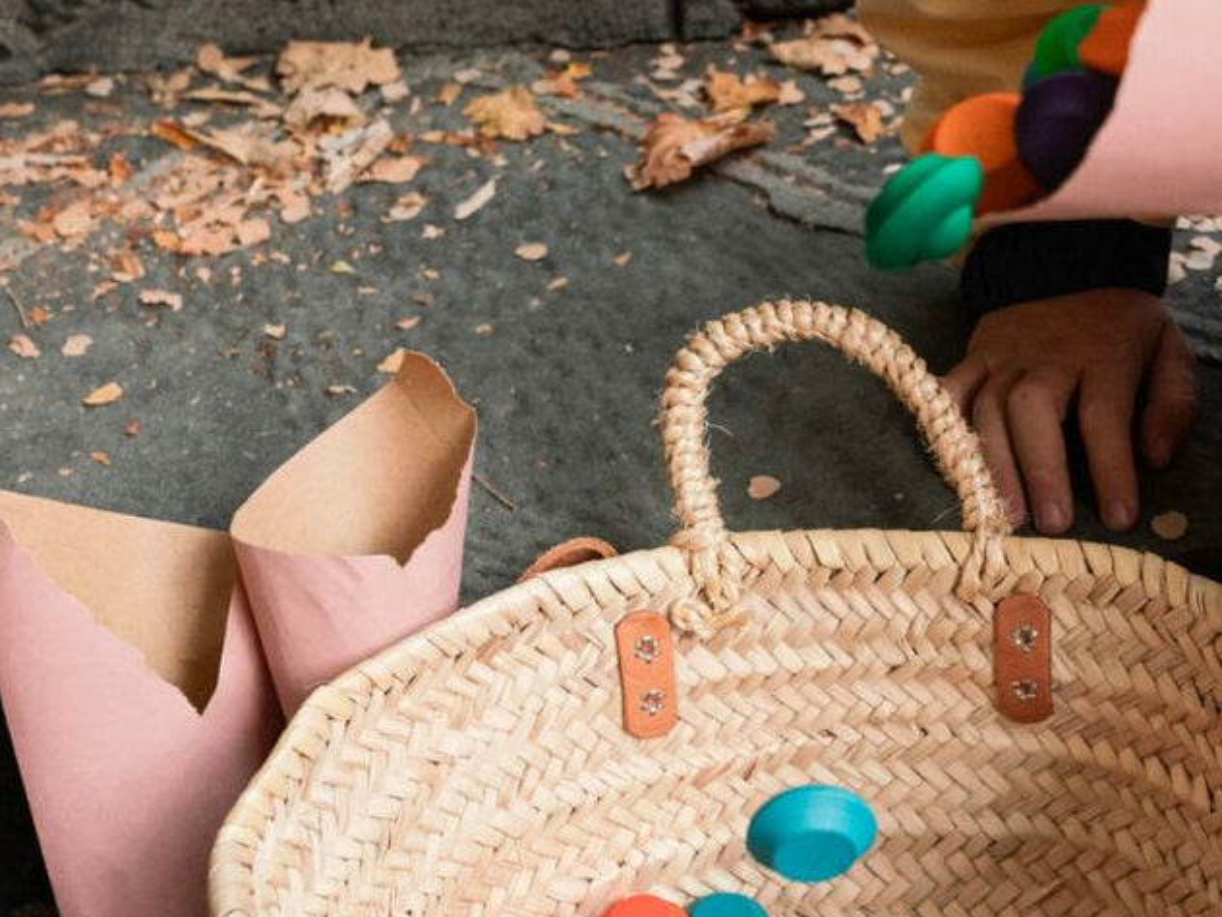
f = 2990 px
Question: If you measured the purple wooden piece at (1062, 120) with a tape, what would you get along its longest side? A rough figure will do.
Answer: Approx. 3 cm

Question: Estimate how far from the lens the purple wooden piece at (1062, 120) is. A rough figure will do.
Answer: Approx. 75 cm

